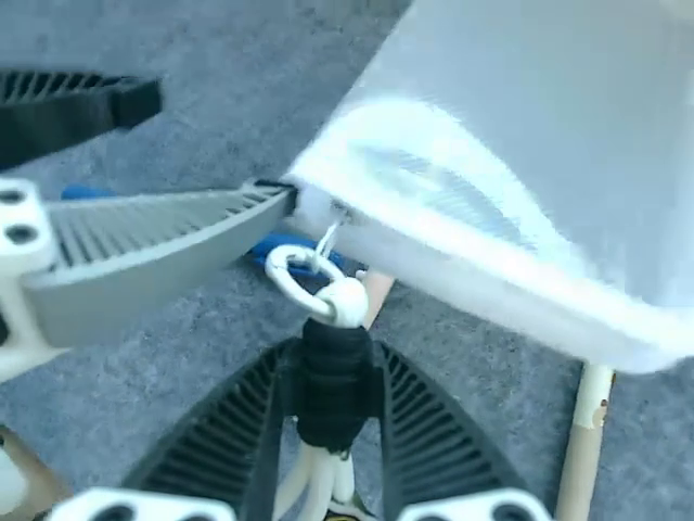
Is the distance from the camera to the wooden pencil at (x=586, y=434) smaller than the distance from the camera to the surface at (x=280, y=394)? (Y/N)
N

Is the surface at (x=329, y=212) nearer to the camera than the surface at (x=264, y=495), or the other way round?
The surface at (x=264, y=495)

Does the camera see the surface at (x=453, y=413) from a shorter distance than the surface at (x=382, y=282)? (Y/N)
Y

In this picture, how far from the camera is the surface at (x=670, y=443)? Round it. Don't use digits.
Nineteen centimetres

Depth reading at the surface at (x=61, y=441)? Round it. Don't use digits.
Twenty-one centimetres

